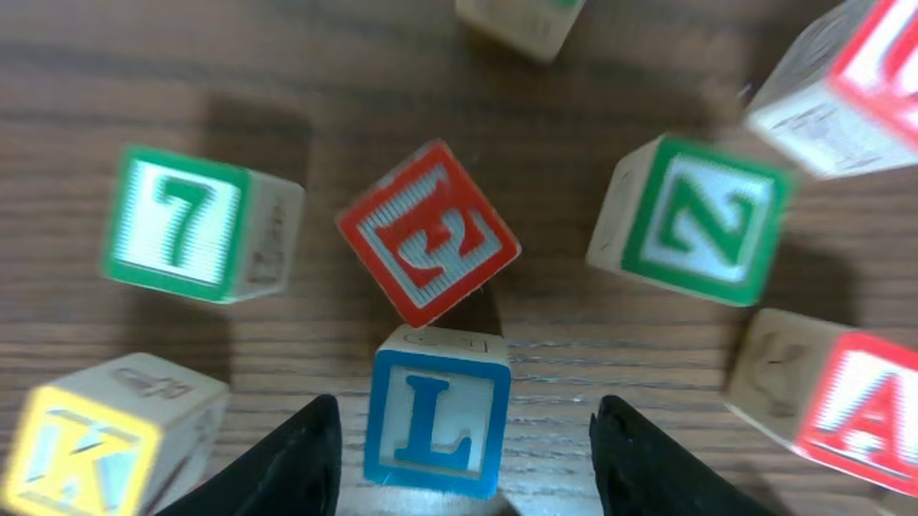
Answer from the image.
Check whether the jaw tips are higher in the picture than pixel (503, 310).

no

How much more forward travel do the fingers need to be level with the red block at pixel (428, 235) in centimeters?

1.9

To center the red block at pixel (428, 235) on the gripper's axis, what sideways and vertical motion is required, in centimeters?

0.6 to the left and 3.4 up

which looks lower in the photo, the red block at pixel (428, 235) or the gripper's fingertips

the gripper's fingertips

